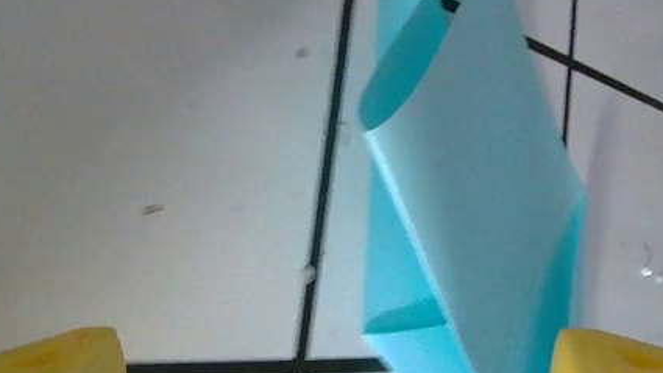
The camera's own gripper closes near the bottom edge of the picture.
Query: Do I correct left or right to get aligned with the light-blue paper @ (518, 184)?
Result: right
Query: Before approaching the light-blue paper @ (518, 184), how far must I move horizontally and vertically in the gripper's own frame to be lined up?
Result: 0.056 m to the right, 0.024 m down
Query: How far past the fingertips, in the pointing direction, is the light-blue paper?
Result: 0.091 m
